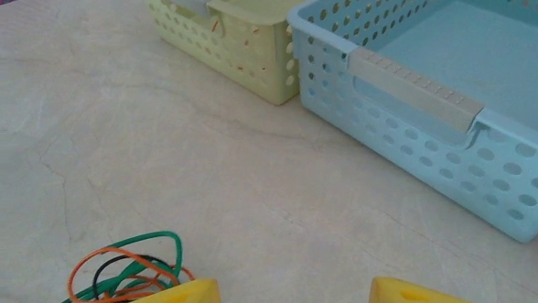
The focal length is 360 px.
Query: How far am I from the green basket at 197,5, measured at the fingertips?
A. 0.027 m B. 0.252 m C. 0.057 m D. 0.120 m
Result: B
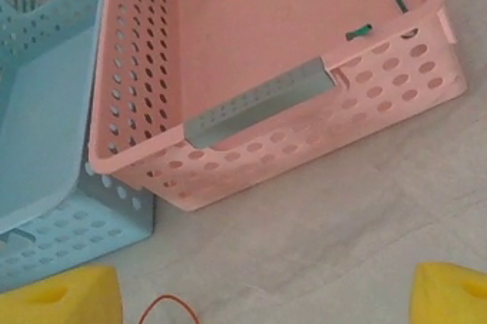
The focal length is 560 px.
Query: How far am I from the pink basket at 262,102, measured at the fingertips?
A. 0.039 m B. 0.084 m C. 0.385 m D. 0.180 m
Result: D
